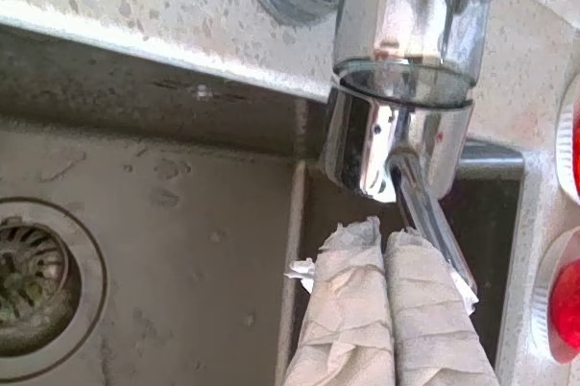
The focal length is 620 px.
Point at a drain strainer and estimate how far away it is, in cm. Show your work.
Pixel: (10, 287)
Opposite edges: (10, 199), (10, 380)
Size in pixels = 380 - 199 = 181 px
True size ≈ 11.0 cm
Distance = focal length × true size / size in pixels = 620 × 11.0 / 181 = 37.7 cm
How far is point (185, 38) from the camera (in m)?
0.192
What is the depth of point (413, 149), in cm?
18.6
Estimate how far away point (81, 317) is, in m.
0.405
